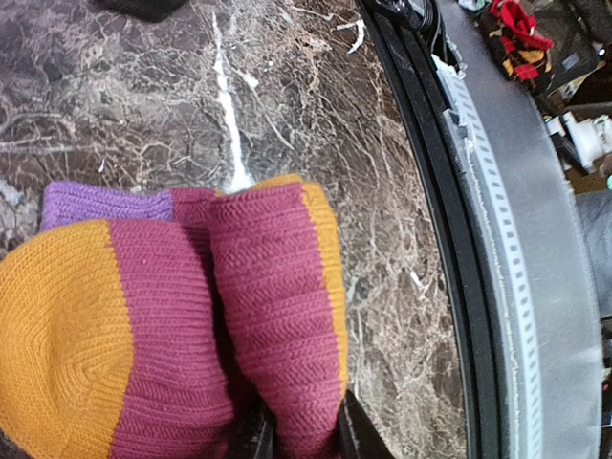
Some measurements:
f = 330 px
- measured depth of the spot at pixel [159, 354]: 71 mm
- depth at the spot at pixel [390, 184]: 165 mm
- the spot at pixel [75, 73] depth value: 94 mm
- distance between the spot at pixel [540, 110] and the spot at pixel [390, 184]: 618 mm
